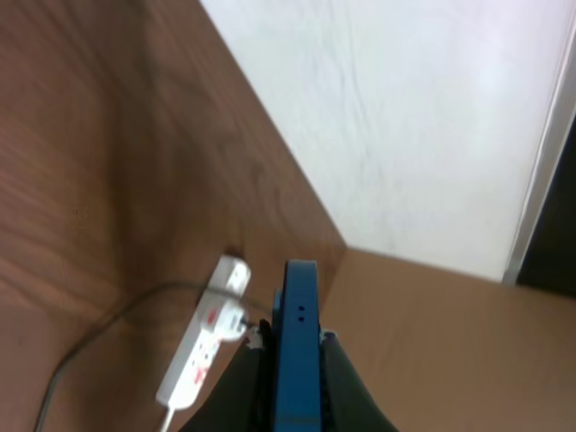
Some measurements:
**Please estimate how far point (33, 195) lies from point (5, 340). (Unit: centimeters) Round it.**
13 cm

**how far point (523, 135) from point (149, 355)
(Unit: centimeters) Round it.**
50 cm

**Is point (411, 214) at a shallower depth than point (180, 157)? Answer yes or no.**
no

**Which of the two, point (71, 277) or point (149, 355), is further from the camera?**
point (149, 355)

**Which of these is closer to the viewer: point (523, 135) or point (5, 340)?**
point (5, 340)

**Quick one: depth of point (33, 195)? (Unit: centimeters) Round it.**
33 cm

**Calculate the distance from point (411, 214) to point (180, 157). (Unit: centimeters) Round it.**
42 cm

